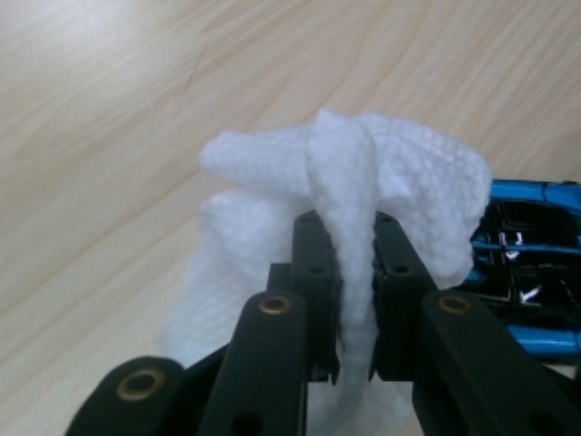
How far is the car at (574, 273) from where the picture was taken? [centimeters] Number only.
12.5
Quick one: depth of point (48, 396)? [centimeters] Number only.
12.9
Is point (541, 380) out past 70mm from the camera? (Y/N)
N
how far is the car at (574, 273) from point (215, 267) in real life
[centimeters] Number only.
12.0
